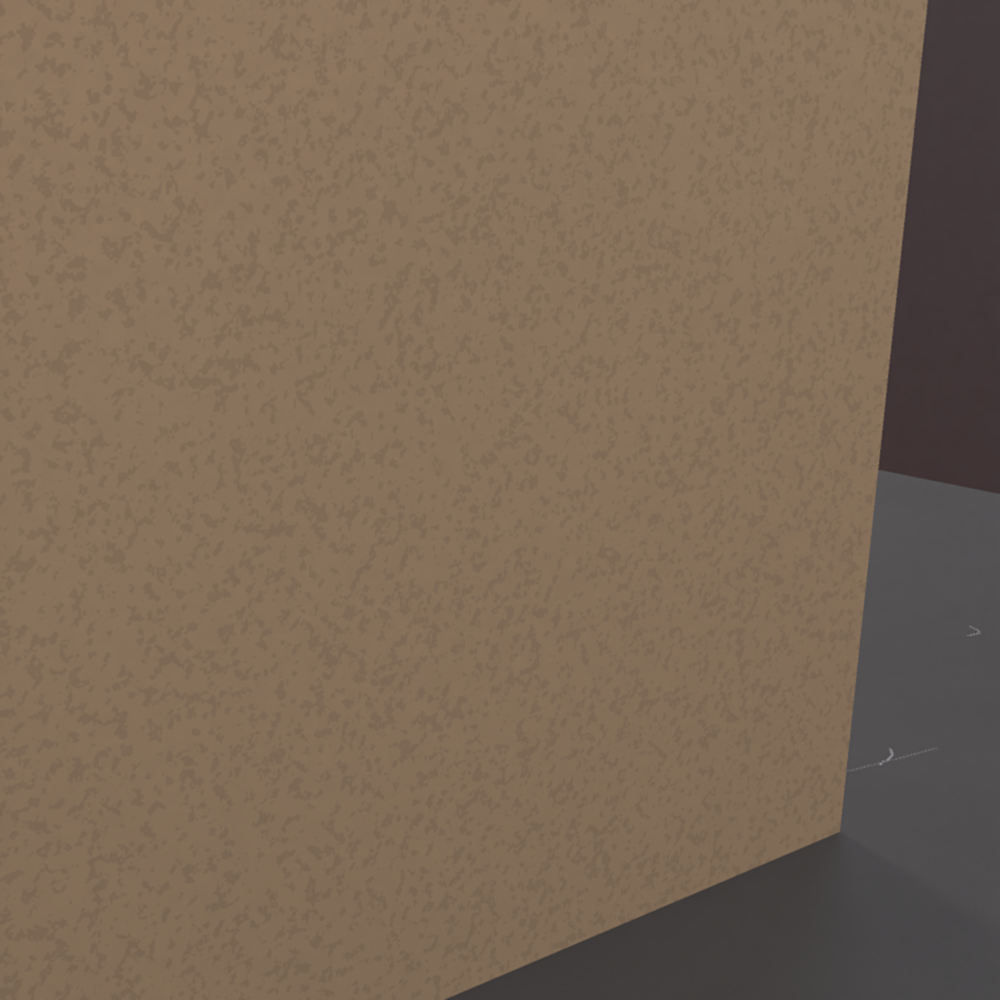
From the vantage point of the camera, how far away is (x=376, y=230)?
275 mm

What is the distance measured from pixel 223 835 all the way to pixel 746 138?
0.395 ft

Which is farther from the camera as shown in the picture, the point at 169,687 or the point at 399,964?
the point at 399,964

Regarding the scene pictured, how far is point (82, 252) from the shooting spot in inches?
9.74

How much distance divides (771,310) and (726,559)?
0.125 ft

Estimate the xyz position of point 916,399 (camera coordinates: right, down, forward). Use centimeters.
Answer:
(47.9, -11.5, 258.0)

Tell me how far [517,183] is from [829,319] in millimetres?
71

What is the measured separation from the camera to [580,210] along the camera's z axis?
0.976 feet

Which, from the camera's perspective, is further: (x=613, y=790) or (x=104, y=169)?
(x=613, y=790)

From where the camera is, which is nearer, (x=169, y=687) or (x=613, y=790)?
(x=169, y=687)

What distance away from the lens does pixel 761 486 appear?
13.34 inches

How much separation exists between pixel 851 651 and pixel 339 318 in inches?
5.06

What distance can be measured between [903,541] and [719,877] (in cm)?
18.0

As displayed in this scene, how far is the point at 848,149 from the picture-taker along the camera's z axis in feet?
1.087

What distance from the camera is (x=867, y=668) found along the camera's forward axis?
1.466 ft

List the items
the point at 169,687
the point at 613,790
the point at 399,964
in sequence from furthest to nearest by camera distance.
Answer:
the point at 613,790
the point at 399,964
the point at 169,687

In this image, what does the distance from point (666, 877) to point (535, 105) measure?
127 millimetres

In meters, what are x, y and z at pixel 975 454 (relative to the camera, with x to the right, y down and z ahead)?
(0.543, -0.052, 2.562)

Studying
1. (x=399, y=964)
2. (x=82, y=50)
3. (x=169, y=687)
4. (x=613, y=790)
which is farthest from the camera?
(x=613, y=790)

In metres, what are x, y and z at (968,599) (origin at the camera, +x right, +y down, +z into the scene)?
(0.101, 0.022, 0.486)

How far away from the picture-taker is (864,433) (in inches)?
13.88

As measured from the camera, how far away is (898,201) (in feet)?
1.124

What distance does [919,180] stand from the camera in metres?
2.512
